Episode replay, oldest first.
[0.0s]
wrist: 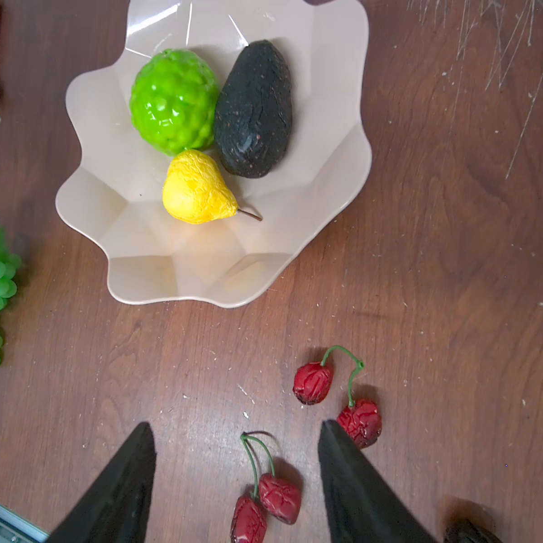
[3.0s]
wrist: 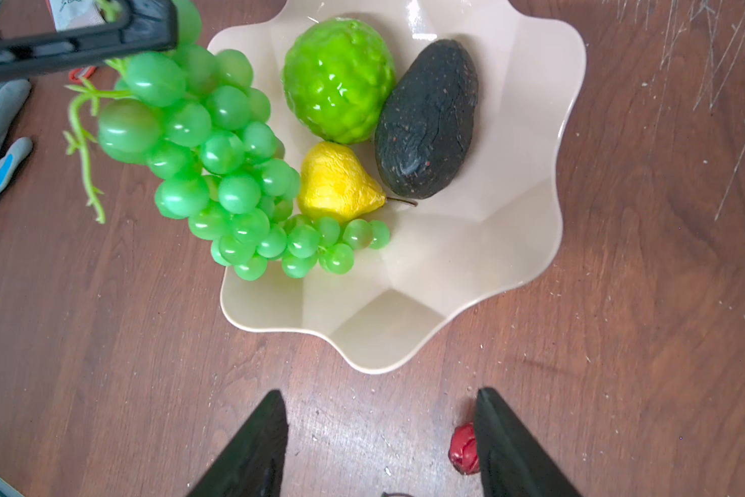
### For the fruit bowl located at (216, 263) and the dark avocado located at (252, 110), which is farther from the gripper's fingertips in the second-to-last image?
dark avocado

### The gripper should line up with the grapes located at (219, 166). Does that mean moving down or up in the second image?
up

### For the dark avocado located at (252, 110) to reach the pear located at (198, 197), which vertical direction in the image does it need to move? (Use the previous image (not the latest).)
down

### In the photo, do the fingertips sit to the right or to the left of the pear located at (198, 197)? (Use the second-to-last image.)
right

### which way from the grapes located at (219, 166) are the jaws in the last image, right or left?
right

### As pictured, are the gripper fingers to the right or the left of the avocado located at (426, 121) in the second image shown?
left

